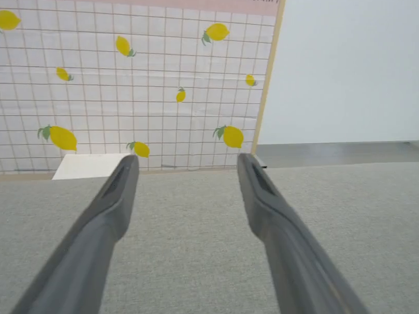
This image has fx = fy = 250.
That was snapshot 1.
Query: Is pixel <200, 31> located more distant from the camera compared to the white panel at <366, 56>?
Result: no
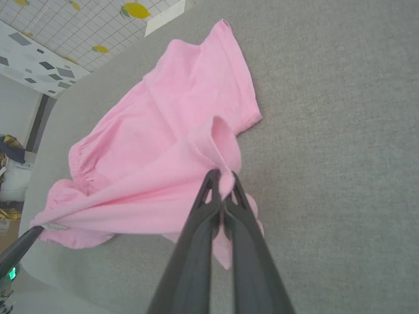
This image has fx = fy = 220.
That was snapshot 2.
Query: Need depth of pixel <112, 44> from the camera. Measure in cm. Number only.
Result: 107.7
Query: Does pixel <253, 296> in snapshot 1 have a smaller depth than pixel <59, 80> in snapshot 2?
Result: yes
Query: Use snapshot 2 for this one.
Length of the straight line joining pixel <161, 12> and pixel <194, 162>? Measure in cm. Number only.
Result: 98.8
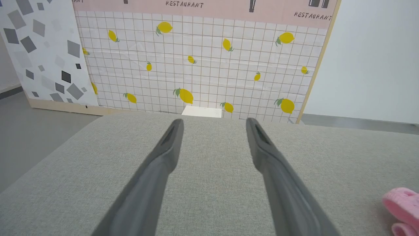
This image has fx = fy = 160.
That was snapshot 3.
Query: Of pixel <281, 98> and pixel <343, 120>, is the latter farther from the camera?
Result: yes
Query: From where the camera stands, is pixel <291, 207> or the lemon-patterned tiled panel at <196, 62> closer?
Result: pixel <291, 207>
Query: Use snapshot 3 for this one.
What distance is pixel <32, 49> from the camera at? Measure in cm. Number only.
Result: 87.3
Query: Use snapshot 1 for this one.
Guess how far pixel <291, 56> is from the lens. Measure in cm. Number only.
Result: 103.5
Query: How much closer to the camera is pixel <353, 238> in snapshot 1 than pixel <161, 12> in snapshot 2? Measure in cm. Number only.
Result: 57.9
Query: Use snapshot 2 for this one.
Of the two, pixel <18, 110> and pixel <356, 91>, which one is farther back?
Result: pixel <18, 110>
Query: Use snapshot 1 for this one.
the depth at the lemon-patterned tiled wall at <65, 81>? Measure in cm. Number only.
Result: 69.9
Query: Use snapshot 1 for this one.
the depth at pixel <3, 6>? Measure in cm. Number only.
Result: 56.6
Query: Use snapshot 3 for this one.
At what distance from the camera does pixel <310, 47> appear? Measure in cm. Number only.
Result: 76.4
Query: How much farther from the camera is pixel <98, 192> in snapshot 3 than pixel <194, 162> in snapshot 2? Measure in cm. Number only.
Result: 9.8
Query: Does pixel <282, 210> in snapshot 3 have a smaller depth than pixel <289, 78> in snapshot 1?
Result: yes
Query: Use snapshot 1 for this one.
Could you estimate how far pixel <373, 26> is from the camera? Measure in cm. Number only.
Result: 106.6
